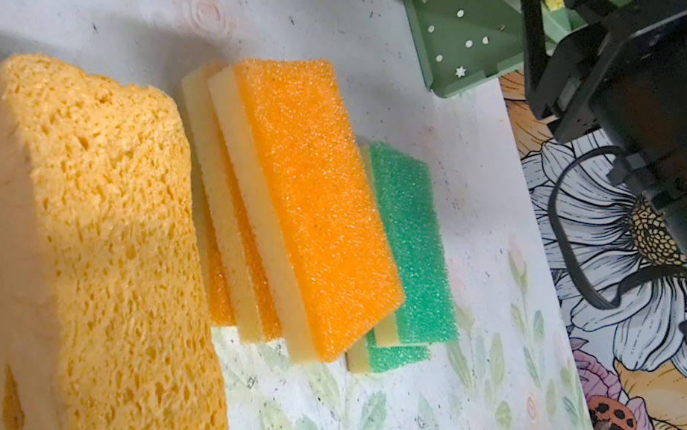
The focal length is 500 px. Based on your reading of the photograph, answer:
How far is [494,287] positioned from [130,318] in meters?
0.471

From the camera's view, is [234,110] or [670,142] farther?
[670,142]

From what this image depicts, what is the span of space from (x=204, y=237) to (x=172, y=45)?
10.1 centimetres

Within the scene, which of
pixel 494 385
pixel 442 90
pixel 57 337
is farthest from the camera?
pixel 442 90

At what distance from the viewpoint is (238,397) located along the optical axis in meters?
0.237

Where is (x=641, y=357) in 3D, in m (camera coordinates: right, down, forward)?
(0.370, 0.171, 0.758)

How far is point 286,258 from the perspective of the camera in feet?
0.654

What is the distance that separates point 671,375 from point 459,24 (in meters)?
0.513

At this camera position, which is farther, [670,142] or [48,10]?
[670,142]

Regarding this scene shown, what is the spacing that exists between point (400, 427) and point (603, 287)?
526mm

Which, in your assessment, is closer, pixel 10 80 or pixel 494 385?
pixel 10 80

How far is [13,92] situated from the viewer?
0.115 metres

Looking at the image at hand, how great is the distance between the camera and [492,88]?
2.386ft

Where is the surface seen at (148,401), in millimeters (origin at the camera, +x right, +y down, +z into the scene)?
(-53, 47, 129)

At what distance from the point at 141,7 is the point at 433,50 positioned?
1.174 feet

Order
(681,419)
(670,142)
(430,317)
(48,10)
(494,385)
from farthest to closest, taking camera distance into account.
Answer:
(681,419) → (494,385) → (430,317) → (670,142) → (48,10)

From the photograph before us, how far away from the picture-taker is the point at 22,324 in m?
0.121

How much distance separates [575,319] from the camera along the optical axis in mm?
794

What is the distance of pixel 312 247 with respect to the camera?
0.670 feet

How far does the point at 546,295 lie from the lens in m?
0.694

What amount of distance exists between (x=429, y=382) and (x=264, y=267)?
9.07 inches

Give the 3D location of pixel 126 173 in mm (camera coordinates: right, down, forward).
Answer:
(-65, -12, 139)

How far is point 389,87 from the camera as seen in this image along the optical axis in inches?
18.05
